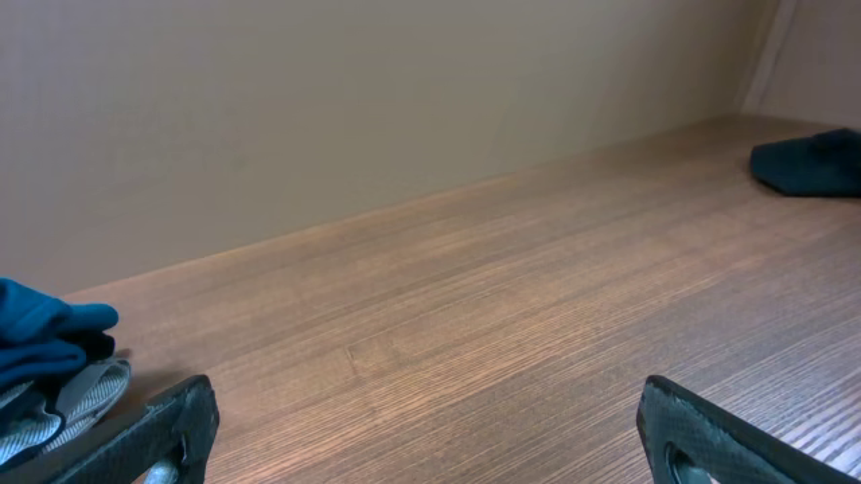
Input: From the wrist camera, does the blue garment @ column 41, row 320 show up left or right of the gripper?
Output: left
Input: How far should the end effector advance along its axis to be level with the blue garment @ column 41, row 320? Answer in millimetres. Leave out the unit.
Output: 130
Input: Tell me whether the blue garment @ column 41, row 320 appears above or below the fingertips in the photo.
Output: above
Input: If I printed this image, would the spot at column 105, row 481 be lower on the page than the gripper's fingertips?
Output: yes
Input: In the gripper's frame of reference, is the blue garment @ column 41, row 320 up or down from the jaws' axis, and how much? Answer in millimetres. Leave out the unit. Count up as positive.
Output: -76
